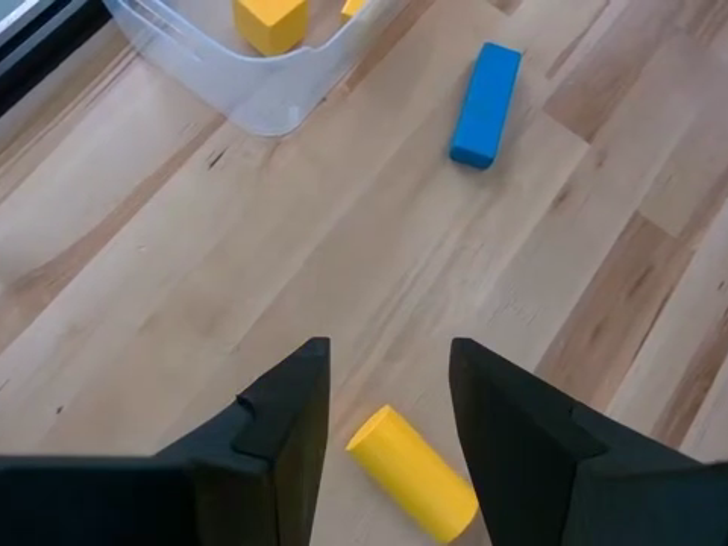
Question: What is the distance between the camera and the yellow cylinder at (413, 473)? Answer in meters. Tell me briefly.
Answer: The depth of the yellow cylinder at (413, 473) is 0.222 meters.

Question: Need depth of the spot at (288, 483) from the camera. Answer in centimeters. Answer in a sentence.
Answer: From the lens, the spot at (288, 483) is about 6.3 centimeters away.

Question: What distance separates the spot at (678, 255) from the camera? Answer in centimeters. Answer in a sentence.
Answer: From the lens, the spot at (678, 255) is about 29.3 centimeters away.

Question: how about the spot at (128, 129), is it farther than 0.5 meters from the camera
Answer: no

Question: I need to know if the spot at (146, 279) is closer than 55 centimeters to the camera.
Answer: yes

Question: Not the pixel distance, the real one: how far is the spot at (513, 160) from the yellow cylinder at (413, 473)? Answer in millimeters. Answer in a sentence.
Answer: In the real scene, the spot at (513, 160) and the yellow cylinder at (413, 473) are separated by 187 millimeters, point to point.

